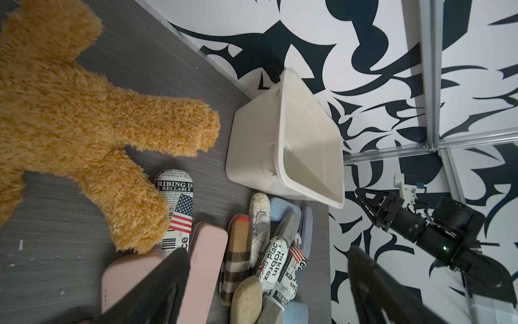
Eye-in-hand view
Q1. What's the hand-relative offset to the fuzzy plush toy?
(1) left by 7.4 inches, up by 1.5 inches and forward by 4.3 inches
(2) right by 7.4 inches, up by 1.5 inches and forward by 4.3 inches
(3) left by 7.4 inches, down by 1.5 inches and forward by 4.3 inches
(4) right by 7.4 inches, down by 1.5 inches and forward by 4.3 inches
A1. 1

